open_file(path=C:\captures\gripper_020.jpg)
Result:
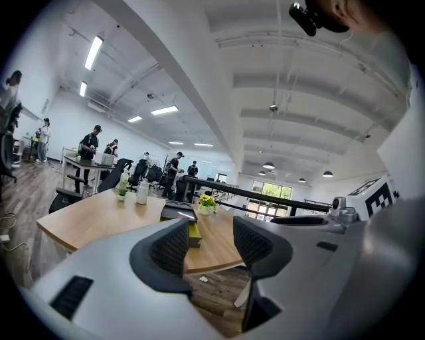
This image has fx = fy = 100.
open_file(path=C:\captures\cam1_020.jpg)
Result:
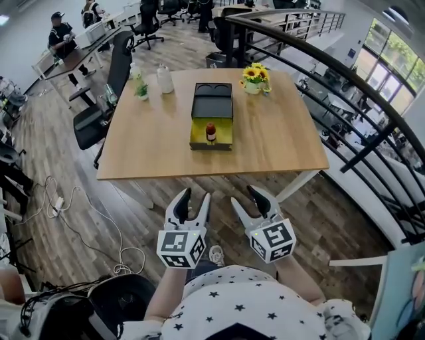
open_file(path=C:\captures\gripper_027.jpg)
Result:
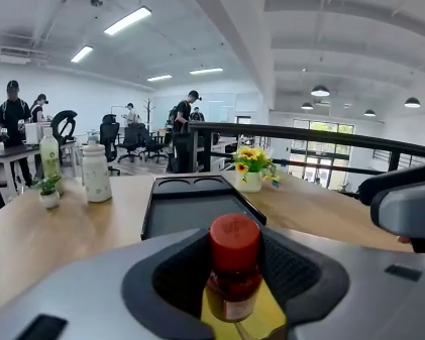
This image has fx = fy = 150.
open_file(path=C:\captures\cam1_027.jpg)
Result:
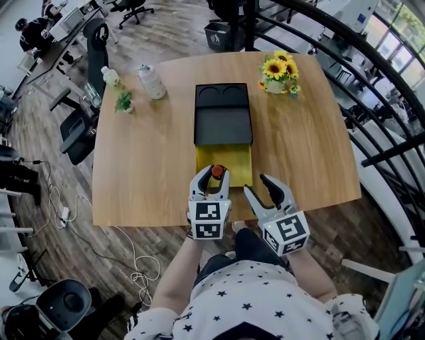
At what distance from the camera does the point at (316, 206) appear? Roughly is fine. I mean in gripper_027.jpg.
Measured from the camera, the point at (316, 206) is 0.4 metres away.
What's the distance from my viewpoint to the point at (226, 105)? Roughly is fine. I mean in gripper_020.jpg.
Measured from the camera, the point at (226, 105) is 2.2 metres away.
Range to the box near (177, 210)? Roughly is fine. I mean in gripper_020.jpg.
The box near (177, 210) sits 0.6 metres from the camera.
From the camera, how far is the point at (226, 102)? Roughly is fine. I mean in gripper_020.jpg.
From the look of it, the point at (226, 102) is 2.1 metres from the camera.
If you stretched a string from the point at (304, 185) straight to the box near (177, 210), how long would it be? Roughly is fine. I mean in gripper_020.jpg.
The distance separating the point at (304, 185) and the box near (177, 210) is roughly 8.0 metres.
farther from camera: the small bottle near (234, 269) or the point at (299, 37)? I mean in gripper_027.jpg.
Of the small bottle near (234, 269) and the point at (299, 37), the more remote from the camera is the point at (299, 37).
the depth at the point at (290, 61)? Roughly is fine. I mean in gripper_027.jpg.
Seen from the camera, the point at (290, 61) lies at a depth of 3.9 metres.
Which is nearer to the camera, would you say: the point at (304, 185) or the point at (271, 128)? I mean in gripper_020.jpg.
Measured from the camera, the closer of the point at (304, 185) and the point at (271, 128) is the point at (271, 128).
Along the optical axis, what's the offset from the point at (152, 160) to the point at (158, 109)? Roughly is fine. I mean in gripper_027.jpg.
How much farther the point at (158, 109) is than the point at (152, 160) from the camera: 1.5 metres.
